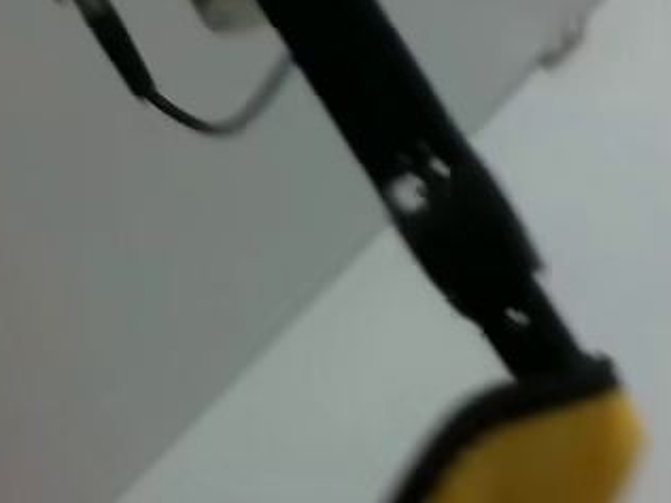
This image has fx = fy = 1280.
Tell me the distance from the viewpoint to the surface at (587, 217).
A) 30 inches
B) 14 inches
A)
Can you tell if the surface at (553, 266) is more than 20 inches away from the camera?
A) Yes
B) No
A)
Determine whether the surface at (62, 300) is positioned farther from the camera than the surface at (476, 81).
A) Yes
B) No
B)
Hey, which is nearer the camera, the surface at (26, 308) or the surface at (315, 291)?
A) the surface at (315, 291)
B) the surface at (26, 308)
B)
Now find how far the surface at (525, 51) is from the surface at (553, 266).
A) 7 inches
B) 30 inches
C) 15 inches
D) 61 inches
A)
